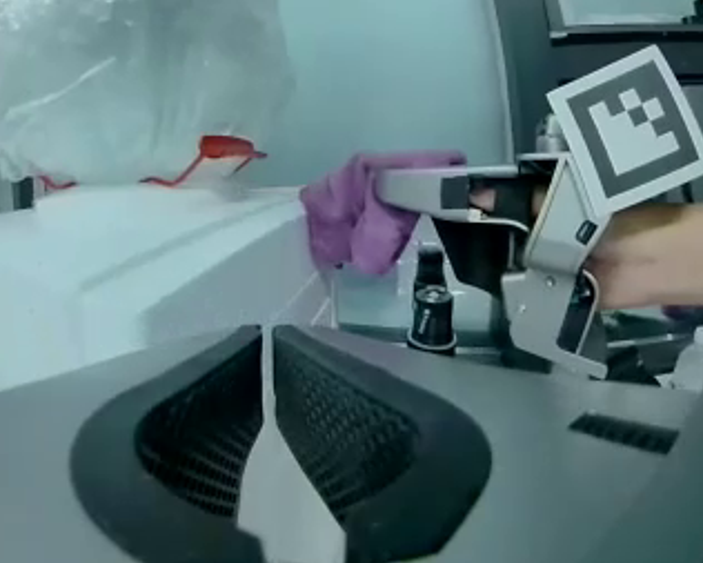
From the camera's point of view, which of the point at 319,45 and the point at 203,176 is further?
the point at 319,45

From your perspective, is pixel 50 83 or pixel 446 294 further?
pixel 446 294

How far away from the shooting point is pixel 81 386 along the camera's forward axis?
0.221ft

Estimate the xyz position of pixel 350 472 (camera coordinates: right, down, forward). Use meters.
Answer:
(0.002, 0.053, 0.095)

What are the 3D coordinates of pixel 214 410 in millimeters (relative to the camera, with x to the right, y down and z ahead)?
(-35, 37, 90)

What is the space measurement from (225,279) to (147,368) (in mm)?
71

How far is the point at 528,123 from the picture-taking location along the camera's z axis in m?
0.558

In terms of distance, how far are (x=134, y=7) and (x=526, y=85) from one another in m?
0.643

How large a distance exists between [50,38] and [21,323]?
0.531 ft

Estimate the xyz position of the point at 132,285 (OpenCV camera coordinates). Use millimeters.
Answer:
(-78, 6, 109)

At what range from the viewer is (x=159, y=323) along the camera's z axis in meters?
0.107

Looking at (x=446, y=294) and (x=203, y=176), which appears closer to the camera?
(x=203, y=176)

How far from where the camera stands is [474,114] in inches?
25.18

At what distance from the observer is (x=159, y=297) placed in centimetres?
10.7

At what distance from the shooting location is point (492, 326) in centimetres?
82.5

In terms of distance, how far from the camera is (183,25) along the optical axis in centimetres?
13.9

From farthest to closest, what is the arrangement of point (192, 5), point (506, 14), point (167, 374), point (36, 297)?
point (506, 14)
point (192, 5)
point (36, 297)
point (167, 374)

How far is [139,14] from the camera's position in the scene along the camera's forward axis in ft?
0.389

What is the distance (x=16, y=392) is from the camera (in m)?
0.058

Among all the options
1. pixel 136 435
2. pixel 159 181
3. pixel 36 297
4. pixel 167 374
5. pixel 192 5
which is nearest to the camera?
pixel 136 435

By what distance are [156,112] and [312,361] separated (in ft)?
0.563

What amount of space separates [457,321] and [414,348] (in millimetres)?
248

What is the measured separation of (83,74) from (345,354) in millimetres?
196
